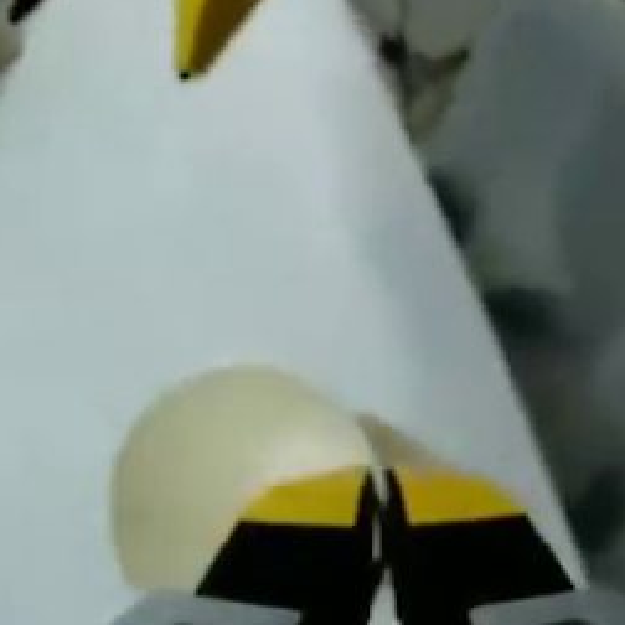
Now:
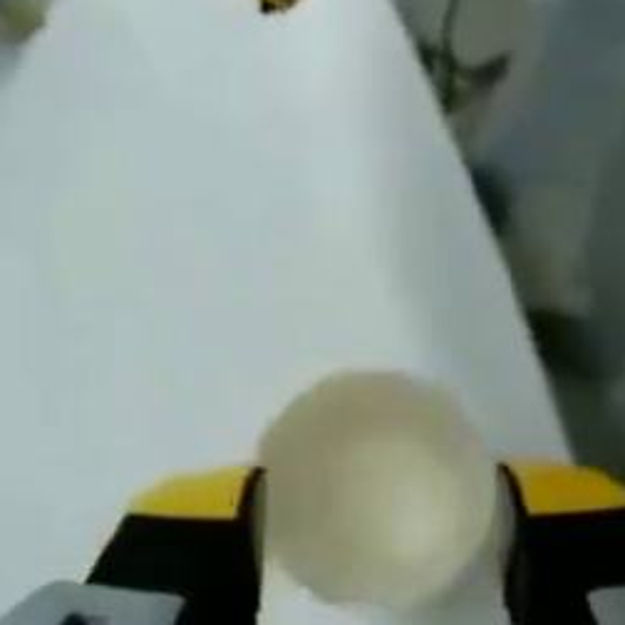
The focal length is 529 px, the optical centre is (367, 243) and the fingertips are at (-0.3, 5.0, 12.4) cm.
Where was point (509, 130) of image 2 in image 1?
[472, 123]
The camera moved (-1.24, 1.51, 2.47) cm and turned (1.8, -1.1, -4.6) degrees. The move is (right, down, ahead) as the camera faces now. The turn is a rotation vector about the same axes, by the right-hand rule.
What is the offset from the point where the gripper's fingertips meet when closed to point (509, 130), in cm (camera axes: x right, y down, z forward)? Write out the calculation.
Same point in image 1: (472, 123)
Lens distortion: too large to triangulate
Depth ≈ 29.3 cm
Right of the camera ≈ 8.2 cm
Down from the camera ≈ -6.5 cm
From the fingertips = (right, down, depth) − fingertips = (8.2, -6.5, 29.3) − (-0.3, 5.0, 12.4) = (8.5, -11.5, 16.9) cm
Is that point where the fingertips would close? no
